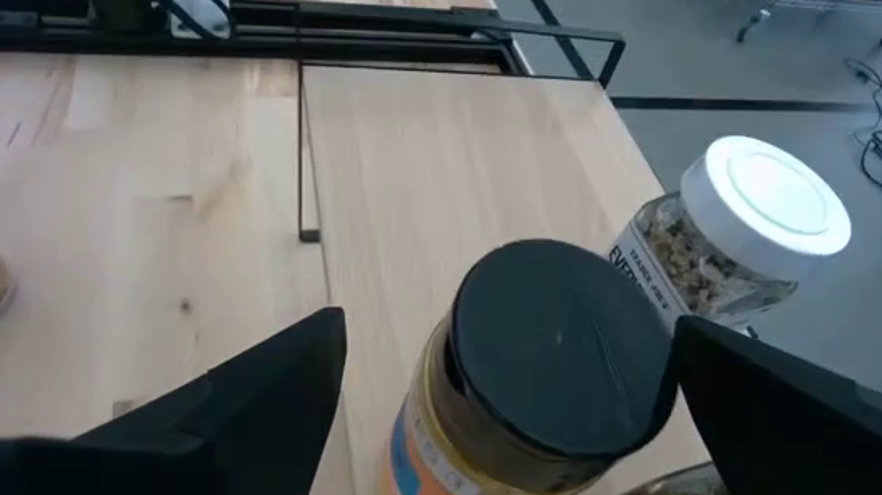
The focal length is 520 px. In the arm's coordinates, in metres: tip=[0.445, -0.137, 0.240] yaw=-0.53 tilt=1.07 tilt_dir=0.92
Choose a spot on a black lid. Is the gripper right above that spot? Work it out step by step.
Black lid: at (545, 374)
Where the gripper would land: (514, 335)
Error right in the image ≈ 0.000 m
Error up in the image ≈ -0.016 m
Image right, in the arm's axes = (cos(yaw), sin(yaw)) = (cos(-0.53), sin(-0.53)) = (0.863, -0.506)
Image up, in the arm's axes = (-sin(yaw), cos(yaw)) = (0.506, 0.863)
Move = error right × image right + error up × image up = 0.000 × (0.863, -0.506) + (-0.016) × (0.506, 0.863) = (-0.008, -0.014) m
Target = tip + move = (0.445, -0.137) + (-0.008, -0.014) = (0.437, -0.151) m
Distance to move = √((-0.008)² + (-0.014)²) = 0.016 m
Lined up (within 0.02 m)? 0.016 < 0.02, so yes
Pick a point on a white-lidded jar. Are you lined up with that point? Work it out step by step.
White-lidded jar: at (744, 226)
Where the gripper would land: (514, 335)
Error right in the image ≈ 0.062 m
Error up in the image ≈ 0.035 m
Image right, in the arm's axes = (cos(yaw), sin(yaw)) = (cos(-0.53), sin(-0.53)) = (0.863, -0.506)
Image up, in the arm's axes = (-sin(yaw), cos(yaw)) = (0.506, 0.863)
Move = error right × image right + error up × image up = 0.062 × (0.863, -0.506) + 0.035 × (0.506, 0.863) = (0.071, -0.001) m
Target = tip + move = (0.445, -0.137) + (0.071, -0.001) = (0.516, -0.138) m
Distance to move = √(0.071² + (-0.001)²) = 0.071 m
Lined up (within 0.02 m)? 0.071 ≥ 0.02, so no
